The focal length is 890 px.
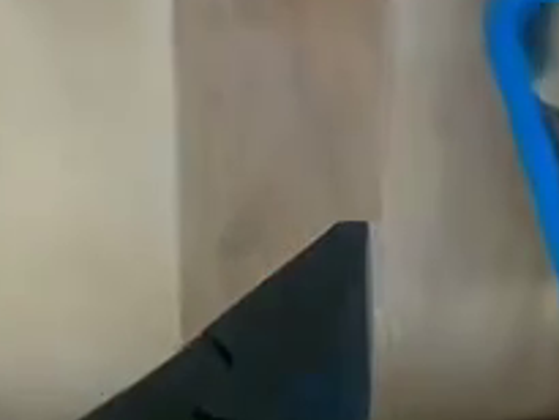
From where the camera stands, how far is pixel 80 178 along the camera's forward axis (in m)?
0.191

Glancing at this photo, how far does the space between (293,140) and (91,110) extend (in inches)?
1.63

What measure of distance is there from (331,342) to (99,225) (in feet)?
0.417

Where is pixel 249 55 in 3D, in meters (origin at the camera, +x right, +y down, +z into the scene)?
(-0.006, -0.032, 0.182)

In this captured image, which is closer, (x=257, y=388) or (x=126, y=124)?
(x=257, y=388)

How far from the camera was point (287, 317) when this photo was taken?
7.9cm

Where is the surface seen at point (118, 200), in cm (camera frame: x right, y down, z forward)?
(-3.3, -0.3, 19.4)

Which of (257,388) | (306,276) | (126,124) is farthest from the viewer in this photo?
(126,124)

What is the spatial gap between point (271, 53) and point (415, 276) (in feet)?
0.213

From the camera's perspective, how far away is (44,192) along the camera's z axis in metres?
0.192

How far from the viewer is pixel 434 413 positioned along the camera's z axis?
0.752ft

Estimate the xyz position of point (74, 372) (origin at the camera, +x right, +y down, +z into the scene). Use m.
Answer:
(-0.044, 0.035, 0.213)

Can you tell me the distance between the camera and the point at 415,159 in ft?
0.643

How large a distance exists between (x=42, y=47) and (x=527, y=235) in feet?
0.379

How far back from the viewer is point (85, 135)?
18.7cm

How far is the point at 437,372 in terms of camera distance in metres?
0.223

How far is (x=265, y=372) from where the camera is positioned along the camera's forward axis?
70 millimetres

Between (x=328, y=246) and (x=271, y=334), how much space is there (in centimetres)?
2.3

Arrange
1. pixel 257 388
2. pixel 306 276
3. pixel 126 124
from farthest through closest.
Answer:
1. pixel 126 124
2. pixel 306 276
3. pixel 257 388

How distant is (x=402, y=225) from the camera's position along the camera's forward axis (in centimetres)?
20.3

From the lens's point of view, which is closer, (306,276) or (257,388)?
(257,388)
